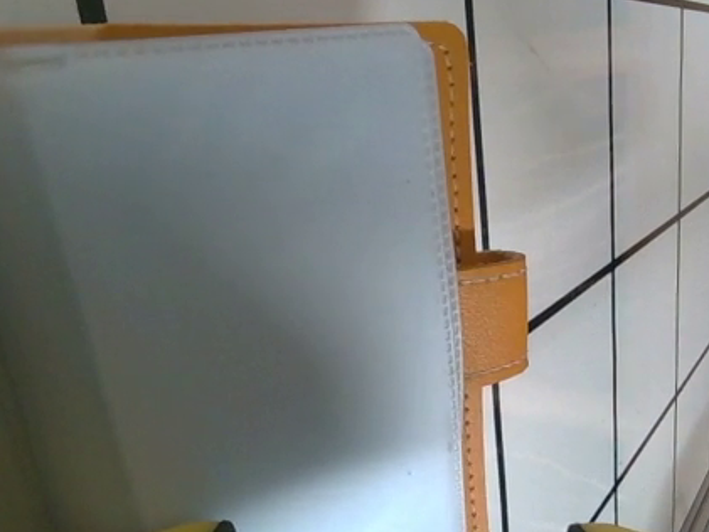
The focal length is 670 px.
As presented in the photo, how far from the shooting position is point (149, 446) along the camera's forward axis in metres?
0.085

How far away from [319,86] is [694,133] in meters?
0.314

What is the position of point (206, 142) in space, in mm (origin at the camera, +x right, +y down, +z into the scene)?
(-19, -15, 86)

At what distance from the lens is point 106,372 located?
0.265 feet

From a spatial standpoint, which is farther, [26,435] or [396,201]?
[396,201]

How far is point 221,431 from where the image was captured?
0.091m

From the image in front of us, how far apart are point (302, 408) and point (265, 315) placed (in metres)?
0.016

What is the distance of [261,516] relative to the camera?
96 millimetres

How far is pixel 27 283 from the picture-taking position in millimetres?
74

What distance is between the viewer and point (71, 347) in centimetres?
7.8

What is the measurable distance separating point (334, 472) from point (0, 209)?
0.196 ft

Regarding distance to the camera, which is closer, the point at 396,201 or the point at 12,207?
the point at 12,207

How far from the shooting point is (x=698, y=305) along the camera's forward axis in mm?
377

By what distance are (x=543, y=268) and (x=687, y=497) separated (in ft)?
0.923

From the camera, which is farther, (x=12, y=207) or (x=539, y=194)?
(x=539, y=194)

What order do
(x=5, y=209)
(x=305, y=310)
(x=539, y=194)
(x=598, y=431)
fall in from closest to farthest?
(x=5, y=209), (x=305, y=310), (x=539, y=194), (x=598, y=431)

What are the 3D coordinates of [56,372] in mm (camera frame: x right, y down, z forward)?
(-34, 12, 77)

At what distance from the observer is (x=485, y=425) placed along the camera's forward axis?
182mm

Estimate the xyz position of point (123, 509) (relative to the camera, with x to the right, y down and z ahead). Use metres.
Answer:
(-0.029, 0.031, 0.084)

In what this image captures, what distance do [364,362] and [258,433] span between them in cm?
2.0

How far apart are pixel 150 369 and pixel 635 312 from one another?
0.817 ft

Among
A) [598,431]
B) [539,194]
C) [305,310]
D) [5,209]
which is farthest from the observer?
[598,431]

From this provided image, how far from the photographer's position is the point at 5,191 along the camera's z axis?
7.2 cm
